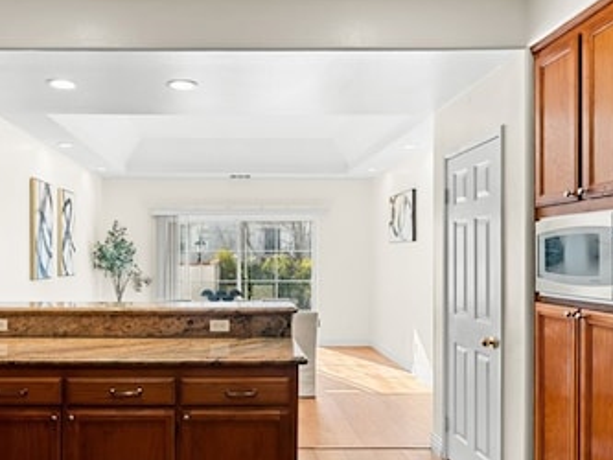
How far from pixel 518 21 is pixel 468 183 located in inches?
38.5

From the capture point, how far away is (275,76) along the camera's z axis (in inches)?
135

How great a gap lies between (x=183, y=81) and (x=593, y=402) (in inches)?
100

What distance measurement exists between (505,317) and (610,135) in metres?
1.13

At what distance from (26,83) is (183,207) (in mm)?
5691

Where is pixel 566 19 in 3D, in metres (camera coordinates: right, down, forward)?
(1.09, -0.89, 2.88)

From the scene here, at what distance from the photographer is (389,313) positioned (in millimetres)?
8308

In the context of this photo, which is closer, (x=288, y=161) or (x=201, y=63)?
(x=201, y=63)

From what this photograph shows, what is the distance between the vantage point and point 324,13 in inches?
121

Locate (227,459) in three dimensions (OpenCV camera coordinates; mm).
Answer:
(-365, 1045, 2775)

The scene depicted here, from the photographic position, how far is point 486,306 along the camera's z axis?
3.57 meters

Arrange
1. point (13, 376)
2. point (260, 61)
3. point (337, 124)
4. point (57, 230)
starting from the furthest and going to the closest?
1. point (337, 124)
2. point (57, 230)
3. point (260, 61)
4. point (13, 376)

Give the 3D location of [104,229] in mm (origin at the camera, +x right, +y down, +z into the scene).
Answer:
(-2920, -13, 8728)

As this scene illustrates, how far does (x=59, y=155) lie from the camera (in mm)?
6534

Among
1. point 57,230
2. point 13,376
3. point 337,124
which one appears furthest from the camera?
point 337,124

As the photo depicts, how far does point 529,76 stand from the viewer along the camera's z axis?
125 inches

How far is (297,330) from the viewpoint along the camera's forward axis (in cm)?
601

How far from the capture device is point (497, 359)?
11.1 feet

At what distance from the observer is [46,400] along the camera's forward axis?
8.75 ft

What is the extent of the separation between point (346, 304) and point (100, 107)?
19.7ft

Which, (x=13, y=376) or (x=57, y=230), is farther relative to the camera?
(x=57, y=230)

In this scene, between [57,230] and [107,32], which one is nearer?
[107,32]

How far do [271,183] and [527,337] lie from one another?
645cm
